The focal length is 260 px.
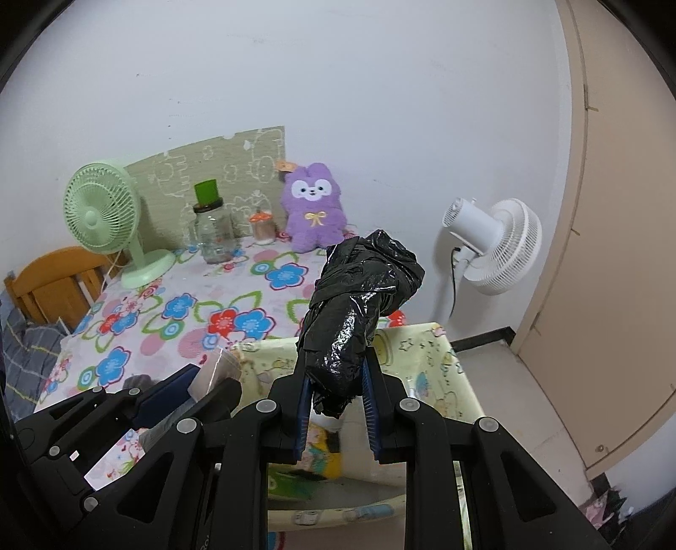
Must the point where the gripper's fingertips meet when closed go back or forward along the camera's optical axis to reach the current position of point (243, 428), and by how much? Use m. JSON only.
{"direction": "back", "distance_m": 0.063}

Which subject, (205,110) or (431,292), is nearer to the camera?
(205,110)

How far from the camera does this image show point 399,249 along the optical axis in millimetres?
137

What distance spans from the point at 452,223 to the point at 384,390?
62.0 cm

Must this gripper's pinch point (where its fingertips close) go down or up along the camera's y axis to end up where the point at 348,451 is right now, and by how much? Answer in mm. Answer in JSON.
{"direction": "down", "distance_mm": 104}

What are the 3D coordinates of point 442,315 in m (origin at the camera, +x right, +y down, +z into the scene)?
(0.434, 0.104, 0.998)

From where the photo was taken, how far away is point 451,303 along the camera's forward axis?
0.967m

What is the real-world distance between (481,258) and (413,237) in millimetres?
229

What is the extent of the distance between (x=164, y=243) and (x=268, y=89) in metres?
0.517

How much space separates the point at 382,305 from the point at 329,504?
19.3cm

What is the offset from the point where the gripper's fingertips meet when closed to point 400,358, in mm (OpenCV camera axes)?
(63, 31, 116)

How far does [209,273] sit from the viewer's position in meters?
0.526

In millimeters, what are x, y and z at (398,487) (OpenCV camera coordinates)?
(57, 178, 181)

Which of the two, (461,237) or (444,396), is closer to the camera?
(444,396)

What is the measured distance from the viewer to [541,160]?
2.145ft

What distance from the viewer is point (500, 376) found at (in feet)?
3.443

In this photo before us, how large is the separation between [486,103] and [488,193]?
0.309m

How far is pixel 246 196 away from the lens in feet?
2.055

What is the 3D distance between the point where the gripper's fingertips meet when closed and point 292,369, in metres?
0.123

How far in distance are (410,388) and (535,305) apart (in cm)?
112.2

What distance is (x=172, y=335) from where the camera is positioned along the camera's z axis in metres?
0.371

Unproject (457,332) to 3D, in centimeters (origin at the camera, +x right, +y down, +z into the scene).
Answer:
(56.0, 19.3, 109.2)

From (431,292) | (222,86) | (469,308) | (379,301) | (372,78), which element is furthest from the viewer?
(469,308)

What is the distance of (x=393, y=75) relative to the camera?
0.492 metres

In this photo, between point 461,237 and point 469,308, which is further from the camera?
point 469,308

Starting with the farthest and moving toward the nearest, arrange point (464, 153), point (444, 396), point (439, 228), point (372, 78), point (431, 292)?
point (431, 292) > point (439, 228) > point (464, 153) > point (372, 78) > point (444, 396)

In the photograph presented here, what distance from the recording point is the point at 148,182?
53.5 centimetres
